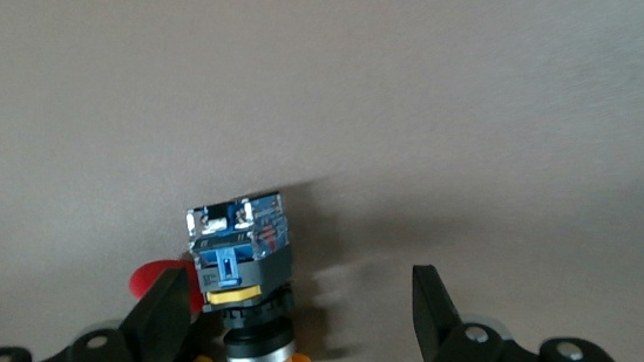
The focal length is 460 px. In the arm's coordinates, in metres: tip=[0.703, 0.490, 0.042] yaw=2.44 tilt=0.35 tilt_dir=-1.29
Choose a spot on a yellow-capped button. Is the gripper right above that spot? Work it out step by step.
Yellow-capped button: at (238, 284)
Spot straight below the gripper: (333, 254)
Error right in the picture ≈ -0.028 m
Error up in the picture ≈ -0.005 m
Picture right, in the arm's axes = (cos(yaw), sin(yaw)) = (cos(2.44), sin(2.44)) = (-0.764, 0.645)
Picture up, in the arm's axes = (-sin(yaw), cos(yaw)) = (-0.645, -0.764)
Move = error right · picture right + error up · picture up = -0.028 · (-0.764, 0.645) + (-0.005) · (-0.645, -0.764) = (0.025, -0.014) m
New position = tip + move = (0.703, 0.490) + (0.025, -0.014) = (0.728, 0.476) m
Distance to move = √(0.025² + (-0.014)²) = 0.029 m
Lined up (within 0.02 m)? 0.029 ≥ 0.02, so no
